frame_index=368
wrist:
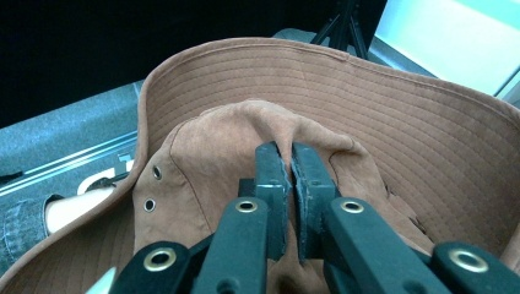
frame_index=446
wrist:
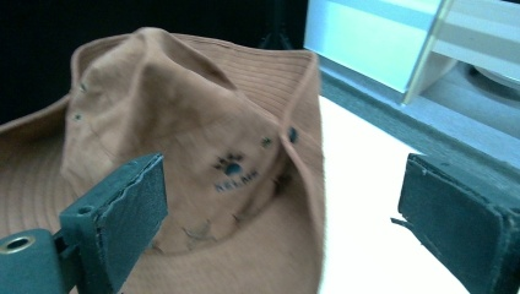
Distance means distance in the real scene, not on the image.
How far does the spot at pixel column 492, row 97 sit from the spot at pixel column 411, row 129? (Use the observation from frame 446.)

The distance is about 0.58 m.

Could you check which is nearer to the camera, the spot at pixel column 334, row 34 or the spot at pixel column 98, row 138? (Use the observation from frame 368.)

Pretty sure it's the spot at pixel column 98, row 138.

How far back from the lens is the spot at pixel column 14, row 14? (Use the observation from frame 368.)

It's roughly 0.94 m from the lens.

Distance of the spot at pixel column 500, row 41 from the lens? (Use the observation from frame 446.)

Depth: 1.10 m.

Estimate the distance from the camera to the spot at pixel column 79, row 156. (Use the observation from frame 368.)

The spot at pixel column 79, row 156 sits about 1.21 m away.

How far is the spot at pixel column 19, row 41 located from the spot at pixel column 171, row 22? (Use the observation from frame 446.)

I'd say 0.57 m.

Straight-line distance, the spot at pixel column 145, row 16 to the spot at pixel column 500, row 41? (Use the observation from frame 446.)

It's about 1.49 m.

